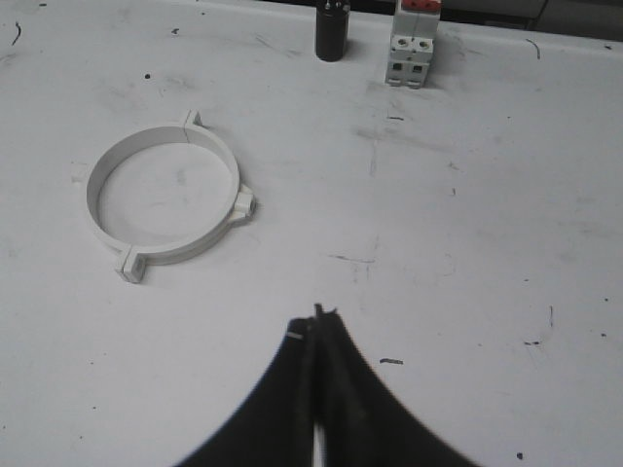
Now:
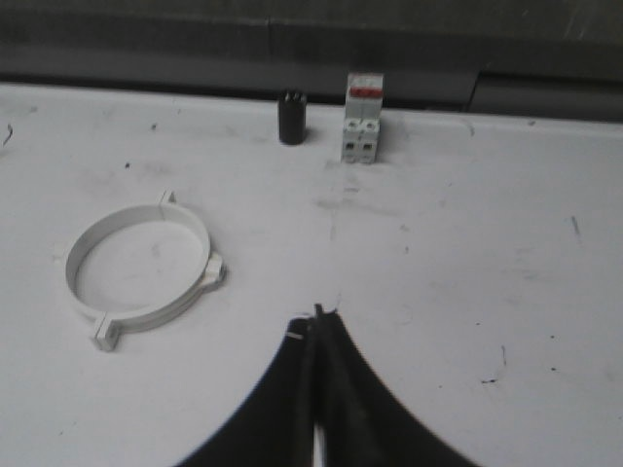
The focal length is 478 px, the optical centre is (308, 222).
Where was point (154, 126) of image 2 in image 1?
[175, 31]
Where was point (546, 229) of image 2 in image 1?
[611, 176]
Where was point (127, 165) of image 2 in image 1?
[147, 76]
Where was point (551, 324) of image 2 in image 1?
[605, 285]
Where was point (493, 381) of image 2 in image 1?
[536, 343]
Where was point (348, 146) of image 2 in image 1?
[395, 66]
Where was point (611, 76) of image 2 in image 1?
out of view
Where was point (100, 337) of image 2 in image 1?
[126, 270]
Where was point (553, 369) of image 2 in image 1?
[603, 334]
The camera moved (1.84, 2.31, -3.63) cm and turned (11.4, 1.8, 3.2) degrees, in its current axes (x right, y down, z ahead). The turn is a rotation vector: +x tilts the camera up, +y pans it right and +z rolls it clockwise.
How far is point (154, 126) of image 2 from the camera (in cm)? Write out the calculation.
Match in image 1: (175, 31)
Lens distortion: small
With the camera's turn undone = (175, 31) rotated by (-11.4, -1.8, -3.2) degrees = (159, 141)
Parallax in y = 141 − 126 = 15 px
Pixels from centre = 141 − 222 = -81 px
Depth = (focal length × move down − pixels from centre × move ahead) ÷ parallax = (478 × 2.31 − (-81) × (-3.63)) ÷ 15 = (1104.18 − 294.03) ÷ 15 = 810.15 ÷ 15 = 54.0 cm
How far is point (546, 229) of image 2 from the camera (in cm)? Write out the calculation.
Match in image 1: (611, 176)
Lens distortion: small
With the camera's turn undone = (611, 176) rotated by (-11.4, -1.8, -3.2) degrees = (589, 255)
Parallax in x = 589 − 546 = 43 px
Pixels from centre = 589 − 308 = 281 px
Depth = (focal length × move right − pixels from centre × move ahead) ÷ parallax = (478 × 1.84 − 281 × (-3.63)) ÷ 43 = (879.52 − (-1020.03)) ÷ 43 = 1899.55 ÷ 43 = 44.2 cm
